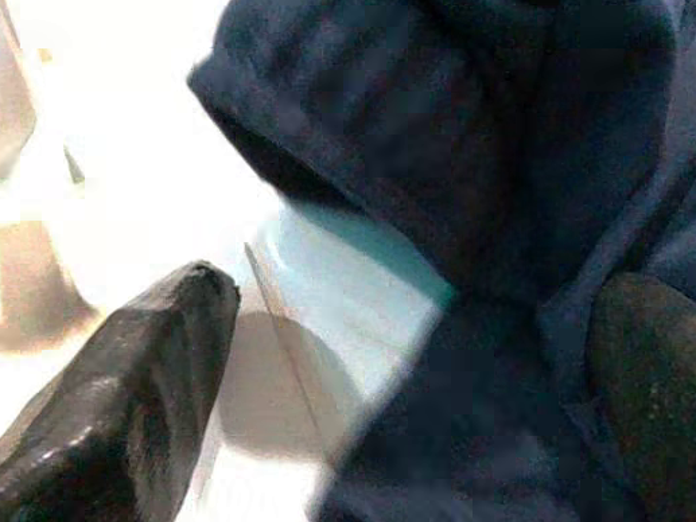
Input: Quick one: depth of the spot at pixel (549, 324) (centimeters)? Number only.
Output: 10
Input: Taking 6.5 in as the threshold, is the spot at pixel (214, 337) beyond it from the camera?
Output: Nope.
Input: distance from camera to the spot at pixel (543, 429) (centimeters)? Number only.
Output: 10
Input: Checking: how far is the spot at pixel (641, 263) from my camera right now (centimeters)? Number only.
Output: 10
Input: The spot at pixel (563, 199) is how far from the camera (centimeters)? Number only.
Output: 10
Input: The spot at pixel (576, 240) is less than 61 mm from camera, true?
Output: Nope.
